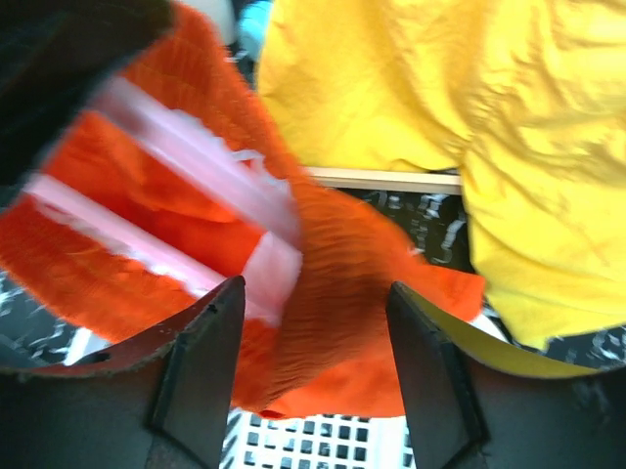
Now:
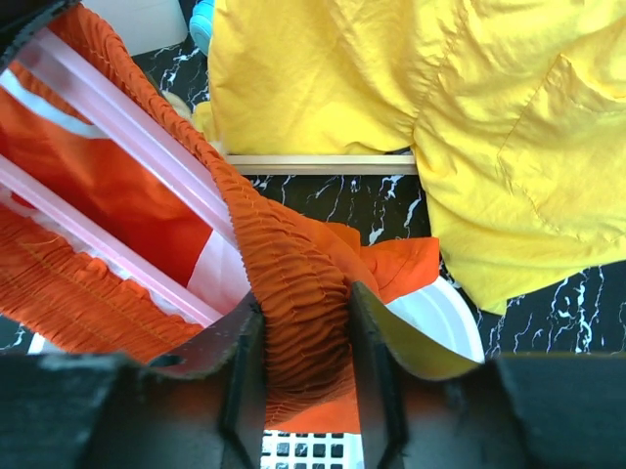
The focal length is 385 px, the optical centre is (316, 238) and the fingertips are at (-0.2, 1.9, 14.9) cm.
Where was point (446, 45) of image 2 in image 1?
[515, 74]
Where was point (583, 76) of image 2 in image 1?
out of view
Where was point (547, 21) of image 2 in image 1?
out of view
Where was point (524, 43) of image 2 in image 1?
[607, 83]
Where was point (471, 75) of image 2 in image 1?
[540, 108]
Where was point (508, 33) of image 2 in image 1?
[589, 71]
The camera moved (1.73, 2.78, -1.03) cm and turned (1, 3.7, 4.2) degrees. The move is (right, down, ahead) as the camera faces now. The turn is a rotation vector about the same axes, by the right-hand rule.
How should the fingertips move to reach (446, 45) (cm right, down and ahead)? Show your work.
Same point in image 1: (515, 74)
Lens distortion: small
With the camera's turn undone = (515, 74) rotated by (-1, -3.7, -4.2) degrees = (471, 74)
Parallax in y = 74 - 45 = 29 px
Pixels from centre = 74 - 238 = -164 px
Depth = (focal length · move down - pixels from centre · move ahead) / parallax = (385 · 2.78 - (-164) · (-1.03)) / 29 = (1070.3 - 168.92) / 29 = 901.38 / 29 = 31.1 cm
Right of the camera ≈ 10.6 cm
Down from the camera ≈ -15.9 cm
Offset = (right, down, depth) - fingertips = (10.6, -15.9, 31.1) - (-0.2, 1.9, 14.9) = (10.8, -17.8, 16.2) cm
Would the fingertips close on that exact spot? no
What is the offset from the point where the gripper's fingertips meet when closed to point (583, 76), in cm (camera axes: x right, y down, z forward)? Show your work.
Same point in image 1: out of view, so can't triangulate
Estimated depth ≈ 25.9 cm
Right of the camera ≈ 18.2 cm
Down from the camera ≈ -11.1 cm
Offset = (right, down, depth) - fingertips = (18.2, -11.1, 25.9) - (-0.2, 1.9, 14.9) = (18.4, -13.0, 11.0) cm
Would the fingertips close on that exact spot? no
